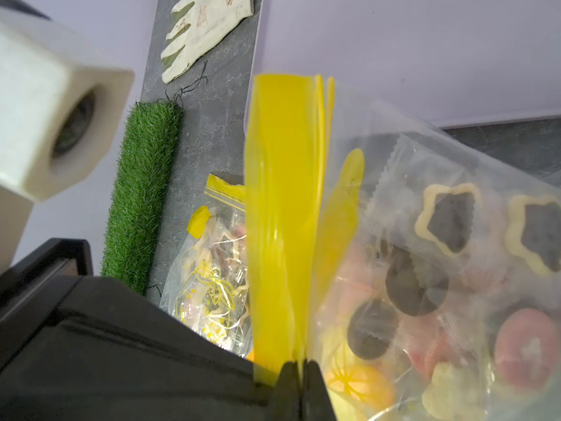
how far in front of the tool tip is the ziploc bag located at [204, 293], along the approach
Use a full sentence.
Measured along the approach axis, the fingertips are short of the ziploc bag located at [204, 293] by 197 millimeters.

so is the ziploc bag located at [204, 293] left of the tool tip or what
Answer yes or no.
Yes.

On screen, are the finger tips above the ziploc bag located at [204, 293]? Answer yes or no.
No.

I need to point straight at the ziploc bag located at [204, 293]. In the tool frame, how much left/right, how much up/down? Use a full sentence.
To line the gripper up with the ziploc bag located at [204, 293] in its own frame, it should move 98 millimeters left and 143 millimeters down.

